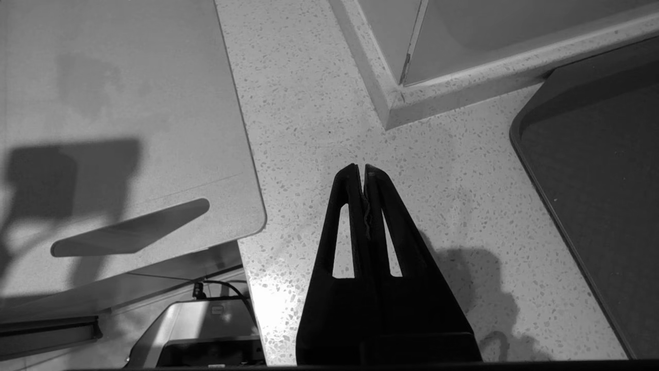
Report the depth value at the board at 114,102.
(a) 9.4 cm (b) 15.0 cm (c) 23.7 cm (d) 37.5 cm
(d) 37.5 cm
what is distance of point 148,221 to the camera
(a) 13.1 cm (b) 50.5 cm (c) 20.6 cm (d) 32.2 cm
(d) 32.2 cm
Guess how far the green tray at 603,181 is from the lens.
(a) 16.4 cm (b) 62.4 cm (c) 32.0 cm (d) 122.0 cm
(c) 32.0 cm
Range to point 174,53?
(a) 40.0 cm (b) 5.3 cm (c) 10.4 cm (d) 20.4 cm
(a) 40.0 cm
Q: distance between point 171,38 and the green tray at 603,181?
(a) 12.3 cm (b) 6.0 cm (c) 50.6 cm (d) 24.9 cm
(c) 50.6 cm
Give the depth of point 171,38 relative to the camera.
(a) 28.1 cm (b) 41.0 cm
(b) 41.0 cm
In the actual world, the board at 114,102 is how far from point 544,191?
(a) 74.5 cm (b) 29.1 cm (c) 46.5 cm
(c) 46.5 cm
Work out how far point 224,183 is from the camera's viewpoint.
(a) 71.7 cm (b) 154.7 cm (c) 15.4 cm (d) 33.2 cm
(d) 33.2 cm
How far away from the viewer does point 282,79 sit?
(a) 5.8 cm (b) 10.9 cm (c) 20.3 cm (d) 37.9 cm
(d) 37.9 cm
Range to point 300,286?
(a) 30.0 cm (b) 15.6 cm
(a) 30.0 cm
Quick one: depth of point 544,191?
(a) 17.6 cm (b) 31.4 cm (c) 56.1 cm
(b) 31.4 cm
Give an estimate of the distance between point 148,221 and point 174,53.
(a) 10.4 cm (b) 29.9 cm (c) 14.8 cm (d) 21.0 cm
(d) 21.0 cm
